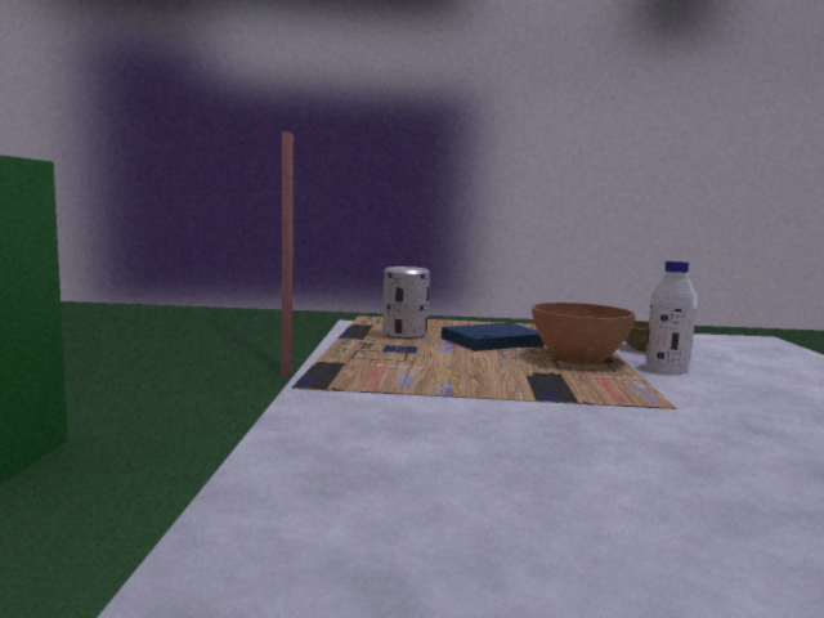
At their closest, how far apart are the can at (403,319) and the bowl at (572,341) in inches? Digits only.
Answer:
7.0
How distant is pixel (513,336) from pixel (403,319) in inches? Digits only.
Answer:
6.8
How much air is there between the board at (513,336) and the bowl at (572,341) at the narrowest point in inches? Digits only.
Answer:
1.4
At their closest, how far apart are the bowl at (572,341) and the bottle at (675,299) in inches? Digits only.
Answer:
0.7
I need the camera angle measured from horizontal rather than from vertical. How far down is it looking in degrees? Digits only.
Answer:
9
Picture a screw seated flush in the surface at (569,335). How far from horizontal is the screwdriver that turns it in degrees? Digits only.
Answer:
23
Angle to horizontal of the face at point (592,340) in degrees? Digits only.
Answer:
64
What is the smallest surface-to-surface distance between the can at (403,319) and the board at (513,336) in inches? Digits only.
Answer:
1.0
